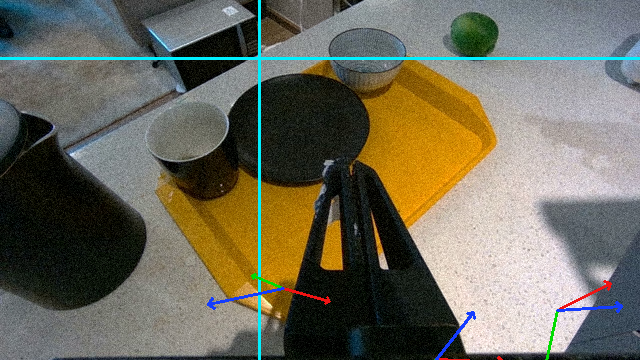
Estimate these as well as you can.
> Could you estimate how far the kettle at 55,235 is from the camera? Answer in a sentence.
Along the camera's viewing axis, the kettle at 55,235 is 27.8 centimetres out.
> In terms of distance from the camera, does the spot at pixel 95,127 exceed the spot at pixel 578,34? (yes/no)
Yes.
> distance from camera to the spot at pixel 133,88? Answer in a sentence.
Seen from the camera, the spot at pixel 133,88 lies at a depth of 194.1 centimetres.
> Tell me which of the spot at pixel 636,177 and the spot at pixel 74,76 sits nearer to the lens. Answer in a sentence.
Checking the spot at pixel 636,177 against the spot at pixel 74,76, the one with less depth is the spot at pixel 636,177.
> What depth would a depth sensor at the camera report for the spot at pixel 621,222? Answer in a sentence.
Measured from the camera, the spot at pixel 621,222 is 39.5 centimetres away.
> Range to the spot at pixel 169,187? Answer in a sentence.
Judging by eye, the spot at pixel 169,187 is 39.3 centimetres from the camera.
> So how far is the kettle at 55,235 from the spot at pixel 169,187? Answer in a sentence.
The vector from the kettle at 55,235 to the spot at pixel 169,187 has a length of 13.1 centimetres.
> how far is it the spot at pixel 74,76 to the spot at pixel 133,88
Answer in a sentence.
The distance separating the spot at pixel 74,76 and the spot at pixel 133,88 is roughly 43.6 centimetres.
